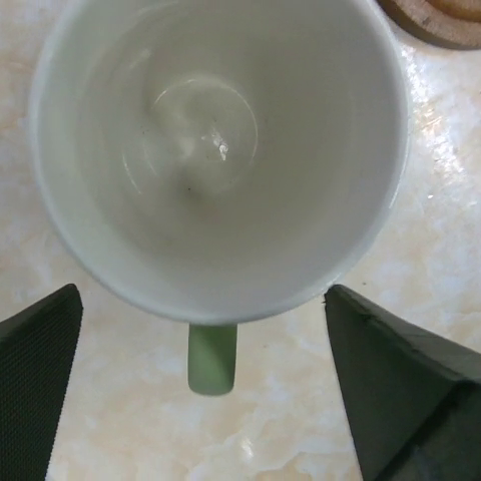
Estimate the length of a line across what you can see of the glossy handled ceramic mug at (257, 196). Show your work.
Real size ≈ 7.3 cm
Opposite edges: (43, 196), (393, 196)
Size in pixels = 393 - 43 = 350 px
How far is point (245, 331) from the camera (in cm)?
22.1
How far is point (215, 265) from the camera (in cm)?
11.5
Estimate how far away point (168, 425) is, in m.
0.234
